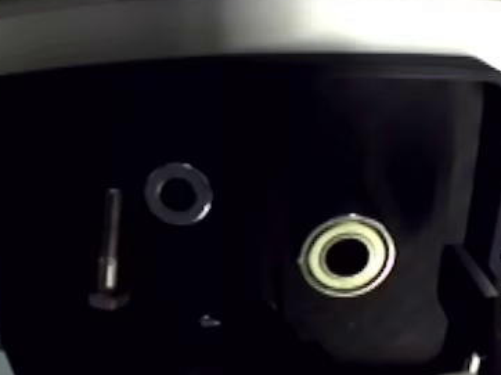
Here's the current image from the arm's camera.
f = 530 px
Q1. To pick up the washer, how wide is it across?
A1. 2.4 cm

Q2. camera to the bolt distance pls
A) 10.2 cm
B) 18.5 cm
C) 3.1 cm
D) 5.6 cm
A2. B) 18.5 cm

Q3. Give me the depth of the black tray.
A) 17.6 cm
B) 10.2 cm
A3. A) 17.6 cm

